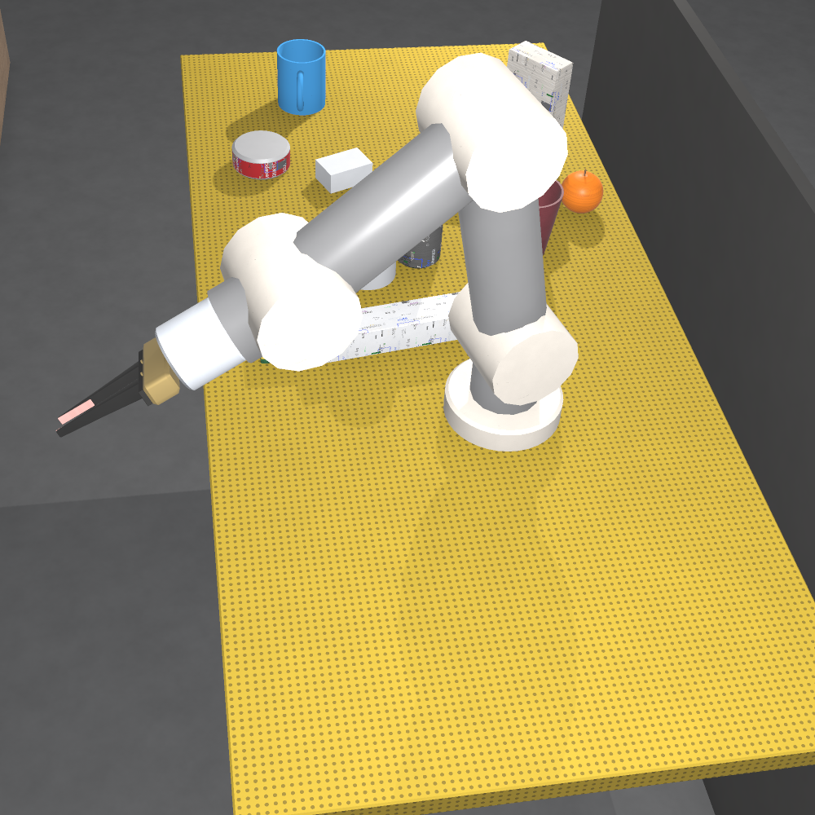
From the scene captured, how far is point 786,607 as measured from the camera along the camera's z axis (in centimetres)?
132.6

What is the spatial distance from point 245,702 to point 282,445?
345mm

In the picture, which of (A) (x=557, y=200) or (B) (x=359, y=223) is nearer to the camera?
(B) (x=359, y=223)

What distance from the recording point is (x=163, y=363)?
1212mm

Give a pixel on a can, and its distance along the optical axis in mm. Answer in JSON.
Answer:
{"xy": [261, 155], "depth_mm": 1824}

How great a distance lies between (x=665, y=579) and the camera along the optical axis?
52.94 inches

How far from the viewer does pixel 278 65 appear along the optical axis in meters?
1.938

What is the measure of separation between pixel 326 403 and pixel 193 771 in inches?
29.22

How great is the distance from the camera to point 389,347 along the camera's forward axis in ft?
5.179

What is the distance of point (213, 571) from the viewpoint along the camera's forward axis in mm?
2211

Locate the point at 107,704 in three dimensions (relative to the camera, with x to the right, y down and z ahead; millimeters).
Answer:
(-480, 475, 2010)

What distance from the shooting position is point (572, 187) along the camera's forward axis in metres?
1.784

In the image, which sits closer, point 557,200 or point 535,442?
point 535,442

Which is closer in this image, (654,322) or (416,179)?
(416,179)

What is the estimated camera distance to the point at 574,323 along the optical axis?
164.3 cm

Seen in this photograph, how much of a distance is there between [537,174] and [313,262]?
230 mm

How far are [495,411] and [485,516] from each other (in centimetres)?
13.5

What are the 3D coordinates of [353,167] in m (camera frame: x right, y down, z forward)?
(-0.078, -0.347, 1.820)
